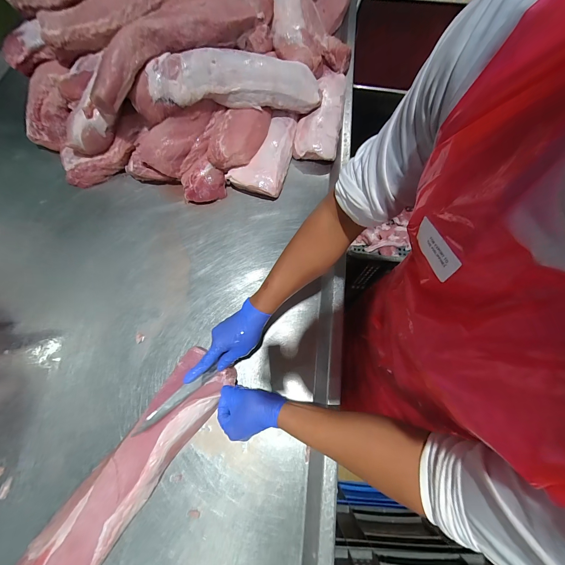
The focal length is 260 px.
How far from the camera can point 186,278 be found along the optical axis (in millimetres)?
620

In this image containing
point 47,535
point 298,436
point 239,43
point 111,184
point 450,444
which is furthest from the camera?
point 111,184

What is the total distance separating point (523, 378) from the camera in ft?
0.518

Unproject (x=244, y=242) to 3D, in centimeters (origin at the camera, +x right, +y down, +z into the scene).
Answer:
(-9.4, -9.9, 65.6)

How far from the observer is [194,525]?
0.456 meters

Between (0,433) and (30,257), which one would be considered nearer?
(0,433)

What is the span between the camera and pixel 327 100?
2.412 ft

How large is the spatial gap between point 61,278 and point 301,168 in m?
0.669

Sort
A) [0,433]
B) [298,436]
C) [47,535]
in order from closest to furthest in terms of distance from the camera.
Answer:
[298,436] → [47,535] → [0,433]

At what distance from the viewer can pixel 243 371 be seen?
547mm

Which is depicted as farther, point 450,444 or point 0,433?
point 0,433

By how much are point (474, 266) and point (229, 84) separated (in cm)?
66.9

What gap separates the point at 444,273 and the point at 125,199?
2.498 feet

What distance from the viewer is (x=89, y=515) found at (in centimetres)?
41.7

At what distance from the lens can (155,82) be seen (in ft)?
1.832

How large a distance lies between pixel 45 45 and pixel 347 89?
79.5 centimetres

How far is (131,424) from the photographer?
1.653ft

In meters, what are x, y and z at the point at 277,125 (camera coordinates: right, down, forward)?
(-0.013, -0.431, 0.721)

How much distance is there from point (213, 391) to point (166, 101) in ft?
2.052

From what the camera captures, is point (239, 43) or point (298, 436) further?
point (239, 43)

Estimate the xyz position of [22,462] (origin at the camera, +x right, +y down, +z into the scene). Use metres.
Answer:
(-0.472, 0.327, 0.477)

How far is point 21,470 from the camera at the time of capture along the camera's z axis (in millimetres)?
473

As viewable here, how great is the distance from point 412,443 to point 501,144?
0.312m
